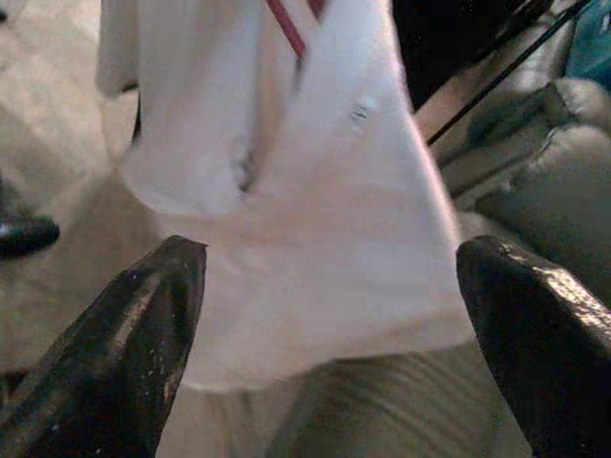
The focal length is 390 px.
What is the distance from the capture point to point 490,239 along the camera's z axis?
0.09 metres

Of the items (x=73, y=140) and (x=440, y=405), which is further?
(x=73, y=140)

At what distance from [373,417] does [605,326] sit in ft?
1.45

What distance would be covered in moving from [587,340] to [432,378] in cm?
45.2

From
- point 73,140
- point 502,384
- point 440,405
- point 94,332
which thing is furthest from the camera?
point 73,140

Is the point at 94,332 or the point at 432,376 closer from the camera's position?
the point at 94,332

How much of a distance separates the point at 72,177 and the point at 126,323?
0.82m

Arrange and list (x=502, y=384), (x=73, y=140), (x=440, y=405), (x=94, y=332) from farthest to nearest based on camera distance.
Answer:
1. (x=73, y=140)
2. (x=440, y=405)
3. (x=502, y=384)
4. (x=94, y=332)

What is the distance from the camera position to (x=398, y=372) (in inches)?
18.59

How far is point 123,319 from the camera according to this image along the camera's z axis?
0.06m

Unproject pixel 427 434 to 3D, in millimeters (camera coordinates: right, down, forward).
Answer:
(139, 240, 433)

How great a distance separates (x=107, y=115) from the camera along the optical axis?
0.83 m

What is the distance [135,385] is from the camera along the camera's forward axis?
62 millimetres

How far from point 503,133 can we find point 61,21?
1.04 meters

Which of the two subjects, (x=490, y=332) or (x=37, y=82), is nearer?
(x=490, y=332)

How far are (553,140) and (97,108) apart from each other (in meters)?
0.89

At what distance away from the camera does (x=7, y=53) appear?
794 millimetres

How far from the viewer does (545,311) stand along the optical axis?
7.0cm

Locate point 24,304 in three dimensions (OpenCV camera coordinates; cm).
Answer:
(-47.7, 13.8, 64.9)

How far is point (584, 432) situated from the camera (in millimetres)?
61

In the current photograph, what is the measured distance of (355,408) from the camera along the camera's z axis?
0.47 m

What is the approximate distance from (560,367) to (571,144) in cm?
67.1

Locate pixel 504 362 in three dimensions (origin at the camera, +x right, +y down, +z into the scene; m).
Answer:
(0.042, 0.029, 0.081)
